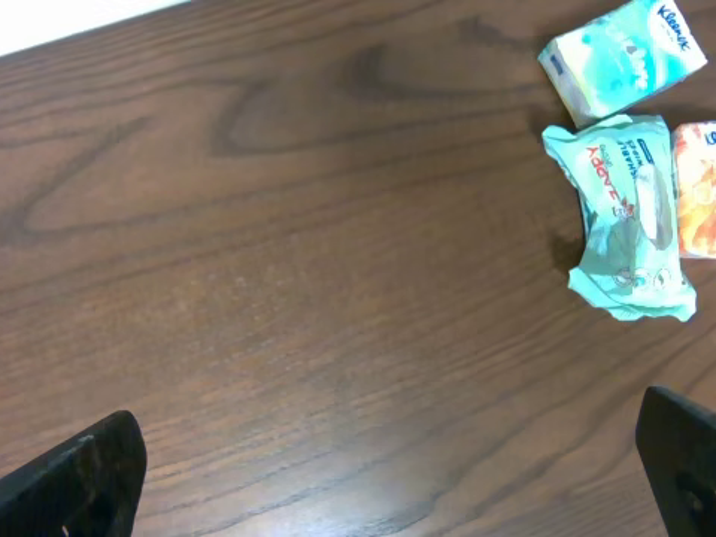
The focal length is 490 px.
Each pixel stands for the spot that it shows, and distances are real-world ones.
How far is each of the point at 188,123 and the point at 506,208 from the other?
0.20 metres

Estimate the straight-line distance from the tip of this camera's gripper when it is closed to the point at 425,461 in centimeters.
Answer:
19.5

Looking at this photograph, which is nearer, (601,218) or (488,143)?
(601,218)

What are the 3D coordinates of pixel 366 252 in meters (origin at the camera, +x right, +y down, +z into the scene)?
(0.005, -0.009, 0.286)

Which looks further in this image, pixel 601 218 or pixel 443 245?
pixel 443 245

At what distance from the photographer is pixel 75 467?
0.251 feet

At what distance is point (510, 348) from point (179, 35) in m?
0.28

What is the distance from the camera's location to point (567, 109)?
0.955 feet

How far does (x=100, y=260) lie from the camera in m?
0.29

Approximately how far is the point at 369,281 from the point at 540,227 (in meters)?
0.11

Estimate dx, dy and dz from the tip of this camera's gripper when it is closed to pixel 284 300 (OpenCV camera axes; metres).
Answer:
(-0.046, -0.016, 0.189)

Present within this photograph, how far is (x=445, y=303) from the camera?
0.28 metres

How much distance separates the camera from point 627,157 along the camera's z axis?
25.0 cm

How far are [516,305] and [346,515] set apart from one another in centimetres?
15.3

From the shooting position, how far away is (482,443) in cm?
27.2

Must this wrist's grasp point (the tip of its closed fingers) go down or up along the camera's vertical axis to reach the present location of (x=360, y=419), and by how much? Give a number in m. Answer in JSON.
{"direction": "down", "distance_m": 0.052}

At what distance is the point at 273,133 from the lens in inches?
11.60

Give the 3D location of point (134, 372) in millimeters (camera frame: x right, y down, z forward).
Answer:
(-128, 60, 282)

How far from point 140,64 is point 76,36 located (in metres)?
0.04

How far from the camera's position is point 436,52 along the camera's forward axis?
298 mm

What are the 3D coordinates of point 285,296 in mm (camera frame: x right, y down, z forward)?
(-42, 16, 284)

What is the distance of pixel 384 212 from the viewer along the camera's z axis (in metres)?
0.29

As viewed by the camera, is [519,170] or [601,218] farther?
[519,170]

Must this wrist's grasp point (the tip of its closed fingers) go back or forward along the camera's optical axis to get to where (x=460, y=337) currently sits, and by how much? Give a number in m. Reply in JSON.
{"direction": "forward", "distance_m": 0.184}

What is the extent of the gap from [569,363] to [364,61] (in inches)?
8.61
